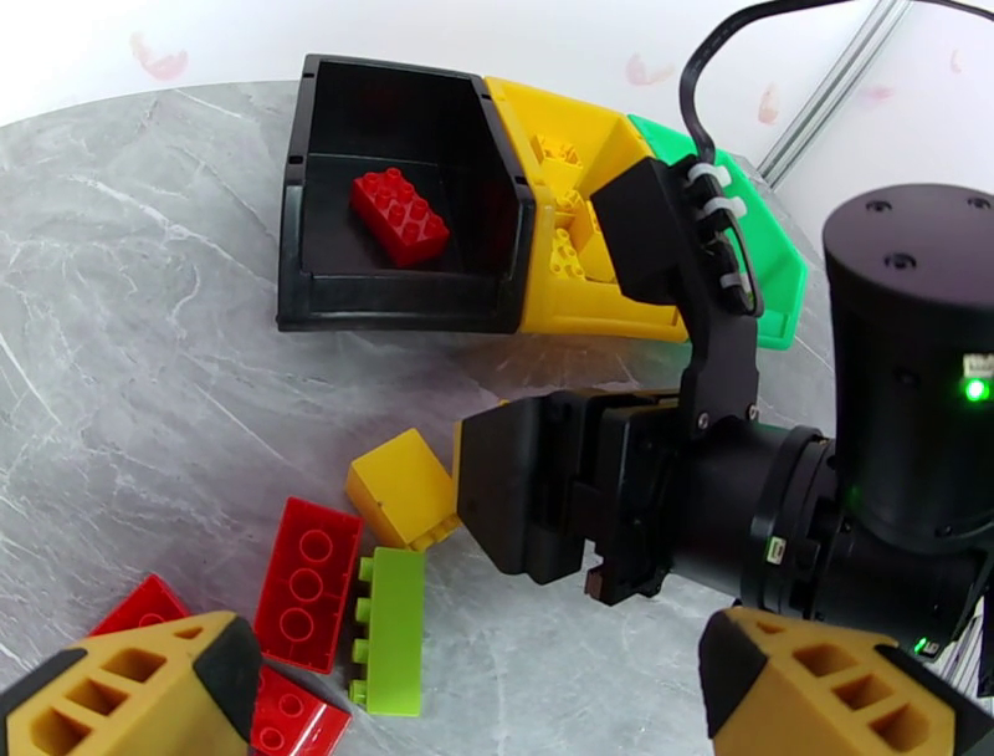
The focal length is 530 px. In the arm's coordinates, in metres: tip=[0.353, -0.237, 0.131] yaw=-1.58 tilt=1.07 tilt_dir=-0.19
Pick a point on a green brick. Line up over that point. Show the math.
Green brick: at (390, 628)
Where the gripper would land: (402, 662)
Gap right in the picture ≈ -0.005 m
Gap up in the picture ≈ 0.012 m
Picture right, in the arm's axes = (cos(yaw), sin(yaw)) = (cos(-1.58), sin(-1.58)) = (-0.009, -1.000)
Picture up, in the arm's axes = (-sin(yaw), cos(yaw)) = (1.000, -0.009)
Move = gap right * picture right + gap up * picture up = -0.005 * (-0.009, -1.000) + 0.012 * (1.000, -0.009) = (0.012, 0.005) m
New position = tip + move = (0.353, -0.237) + (0.012, 0.005) = (0.365, -0.232) m
Distance to move = sqrt(0.012^2 + 0.005^2) = 0.013 m
Already lined up (within 0.02 m)? 0.013 < 0.02, so yes
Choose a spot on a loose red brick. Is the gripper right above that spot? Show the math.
Loose red brick: at (308, 583)
Where the gripper would land: (402, 662)
Gap right in the picture ≈ -0.036 m
Gap up in the picture ≈ 0.028 m
Picture right, in the arm's axes = (cos(yaw), sin(yaw)) = (cos(-1.58), sin(-1.58)) = (-0.009, -1.000)
Picture up, in the arm's axes = (-sin(yaw), cos(yaw)) = (1.000, -0.009)
Move = gap right * picture right + gap up * picture up = -0.036 * (-0.009, -1.000) + 0.028 * (1.000, -0.009) = (0.028, 0.036) m
New position = tip + move = (0.353, -0.237) + (0.028, 0.036) = (0.381, -0.201) m
Distance to move = sqrt(0.028^2 + 0.036^2) = 0.046 m
Lined up (within 0.02 m)? 0.046 >= 0.02, so no
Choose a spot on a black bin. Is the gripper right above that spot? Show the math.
Black bin: at (373, 305)
Where the gripper would land: (402, 662)
Gap right in the picture ≈ -0.026 m
Gap up in the picture ≈ 0.152 m
Picture right, in the arm's axes = (cos(yaw), sin(yaw)) = (cos(-1.58), sin(-1.58)) = (-0.009, -1.000)
Picture up, in the arm's axes = (-sin(yaw), cos(yaw)) = (1.000, -0.009)
Move = gap right * picture right + gap up * picture up = -0.026 * (-0.009, -1.000) + 0.152 * (1.000, -0.009) = (0.152, 0.025) m
New position = tip + move = (0.353, -0.237) + (0.152, 0.025) = (0.505, -0.212) m
Distance to move = sqrt(0.152^2 + 0.025^2) = 0.154 m
Lined up (within 0.02 m)? 0.154 >= 0.02, so no
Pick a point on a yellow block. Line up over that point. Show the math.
Yellow block: at (400, 489)
Where the gripper would land: (402, 662)
Gap right in the picture ≈ -0.005 m
Gap up in the picture ≈ 0.067 m
Picture right, in the arm's axes = (cos(yaw), sin(yaw)) = (cos(-1.58), sin(-1.58)) = (-0.009, -1.000)
Picture up, in the arm's axes = (-sin(yaw), cos(yaw)) = (1.000, -0.009)
Move = gap right * picture right + gap up * picture up = -0.005 * (-0.009, -1.000) + 0.067 * (1.000, -0.009) = (0.067, 0.004) m
New position = tip + move = (0.353, -0.237) + (0.067, 0.004) = (0.420, -0.233) m
Distance to move = sqrt(0.067^2 + 0.004^2) = 0.067 m
Already lined up (within 0.02 m)? 0.067 >= 0.02, so no
